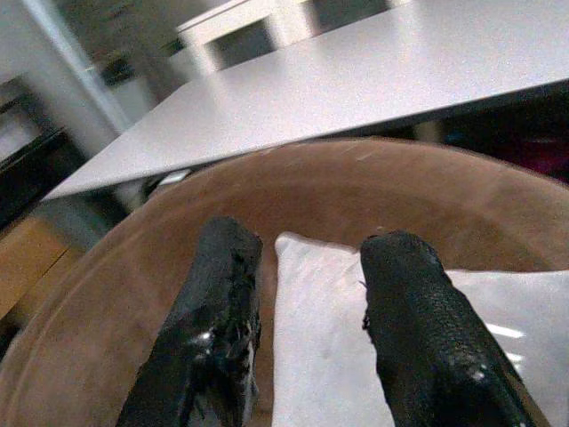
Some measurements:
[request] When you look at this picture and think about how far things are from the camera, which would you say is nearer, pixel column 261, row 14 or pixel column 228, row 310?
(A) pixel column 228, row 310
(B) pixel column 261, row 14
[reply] A
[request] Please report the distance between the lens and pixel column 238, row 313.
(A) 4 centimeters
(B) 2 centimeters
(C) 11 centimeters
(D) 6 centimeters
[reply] D
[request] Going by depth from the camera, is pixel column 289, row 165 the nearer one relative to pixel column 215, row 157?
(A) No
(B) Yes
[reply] B
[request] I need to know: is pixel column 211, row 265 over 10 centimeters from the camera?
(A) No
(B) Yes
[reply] A
